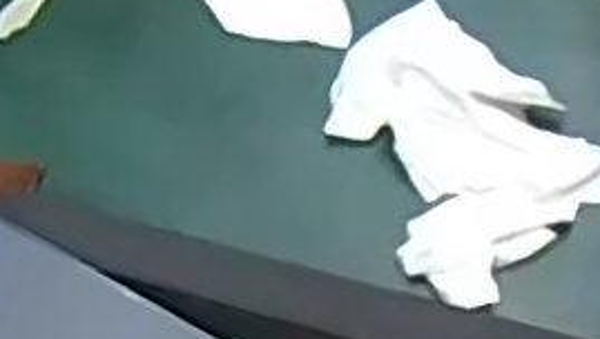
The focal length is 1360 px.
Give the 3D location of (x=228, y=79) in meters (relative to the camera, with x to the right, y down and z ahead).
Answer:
(-0.026, -0.032, 0.491)

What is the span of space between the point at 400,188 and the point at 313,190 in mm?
30

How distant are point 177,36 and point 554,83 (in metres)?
0.14

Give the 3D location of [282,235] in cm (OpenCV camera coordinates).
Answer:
(-0.6, 2.2, 45.2)

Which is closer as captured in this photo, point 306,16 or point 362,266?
point 362,266

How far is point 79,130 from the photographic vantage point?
0.48 metres

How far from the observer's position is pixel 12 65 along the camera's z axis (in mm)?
496

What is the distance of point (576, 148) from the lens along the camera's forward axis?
45.7 centimetres

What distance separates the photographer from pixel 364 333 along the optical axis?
39.5cm

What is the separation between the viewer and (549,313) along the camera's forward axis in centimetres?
42.8

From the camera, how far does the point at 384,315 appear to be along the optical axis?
39.9 centimetres

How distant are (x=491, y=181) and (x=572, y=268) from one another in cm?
3.9

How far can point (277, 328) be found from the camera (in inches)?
15.68

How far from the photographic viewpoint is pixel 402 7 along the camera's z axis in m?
0.50

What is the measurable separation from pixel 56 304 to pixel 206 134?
10.2 centimetres

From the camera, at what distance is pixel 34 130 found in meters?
0.48

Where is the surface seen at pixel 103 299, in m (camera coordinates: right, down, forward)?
(-0.057, 0.038, 0.399)

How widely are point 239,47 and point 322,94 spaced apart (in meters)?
0.04

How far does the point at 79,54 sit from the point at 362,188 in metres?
0.12
